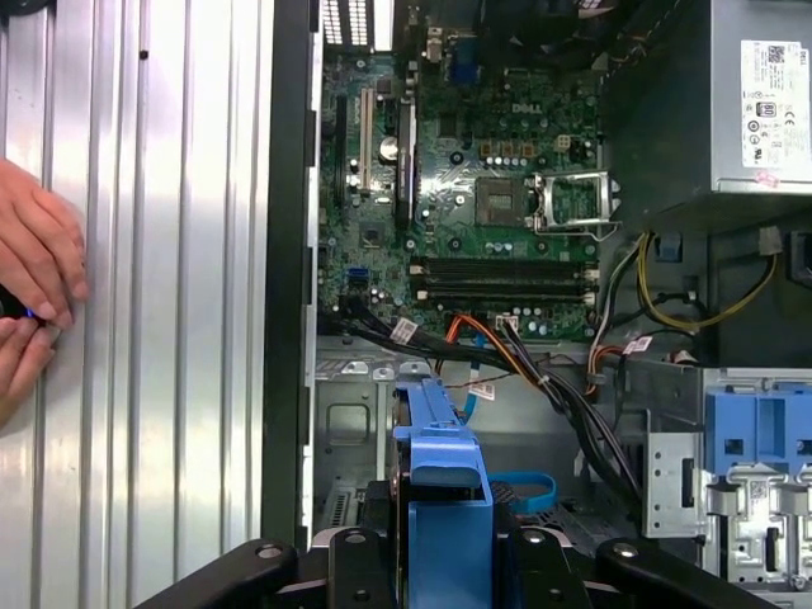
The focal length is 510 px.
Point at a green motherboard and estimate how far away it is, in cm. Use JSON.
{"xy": [470, 254], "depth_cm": 43.7}
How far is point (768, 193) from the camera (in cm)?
30.3
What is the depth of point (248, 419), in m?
0.441
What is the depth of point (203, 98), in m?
0.451
